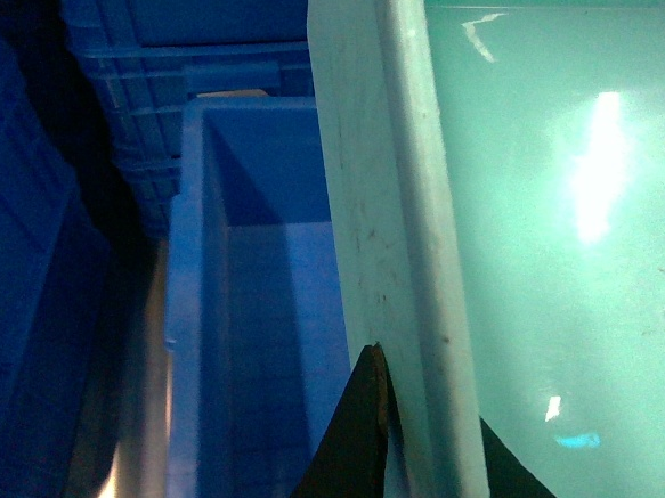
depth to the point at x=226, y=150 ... 43.5 centimetres
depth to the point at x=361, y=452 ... 6.7 centimetres
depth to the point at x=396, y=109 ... 6.1 centimetres
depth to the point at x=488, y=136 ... 16.6 centimetres
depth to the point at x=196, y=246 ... 32.2 centimetres
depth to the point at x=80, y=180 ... 59.6 centimetres
